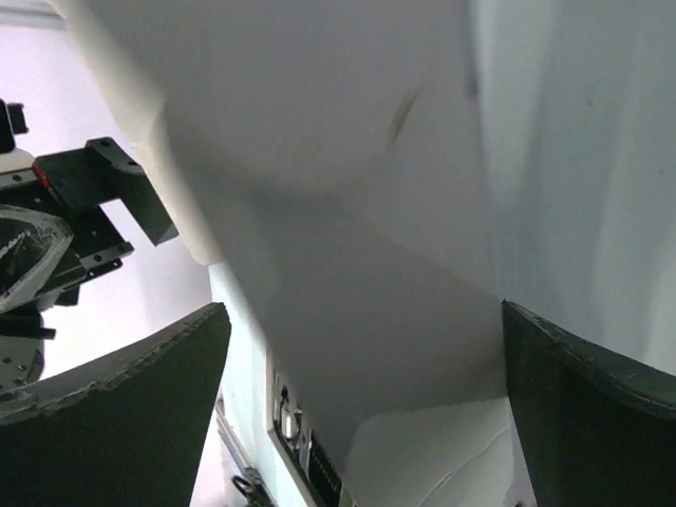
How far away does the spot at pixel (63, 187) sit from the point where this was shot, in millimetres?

354 mm

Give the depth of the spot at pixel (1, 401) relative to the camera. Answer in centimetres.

6.9 cm

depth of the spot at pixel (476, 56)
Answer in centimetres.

23.5 cm

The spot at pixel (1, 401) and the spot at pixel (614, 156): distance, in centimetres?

20.7 cm

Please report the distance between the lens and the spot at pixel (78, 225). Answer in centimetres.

35.6 cm

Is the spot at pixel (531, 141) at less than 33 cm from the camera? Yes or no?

yes

